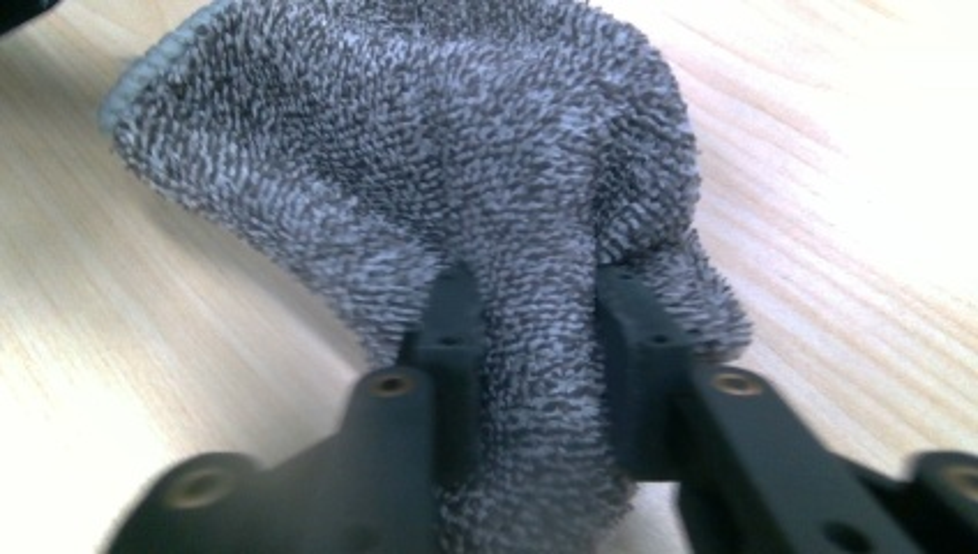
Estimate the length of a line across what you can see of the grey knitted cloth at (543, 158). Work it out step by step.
Actual size ≈ 7.9 cm
Endpoints: (346, 321), (661, 61)
Size in the image = √((661 - 346)² + (321 - 61)²) = 408 px
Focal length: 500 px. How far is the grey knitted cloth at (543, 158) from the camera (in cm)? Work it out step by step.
Depth = focal length · actual size / size in the image = 500 · 7.9 / 408 = 9.7 cm
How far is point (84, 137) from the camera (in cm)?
13.5
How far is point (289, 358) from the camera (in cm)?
11.4
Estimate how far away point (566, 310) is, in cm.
8.9
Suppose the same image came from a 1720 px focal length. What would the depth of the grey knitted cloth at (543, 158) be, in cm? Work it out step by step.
Depth = focal length · actual size / size in the image = 1720 · 7.9 / 408 = 33.3 cm
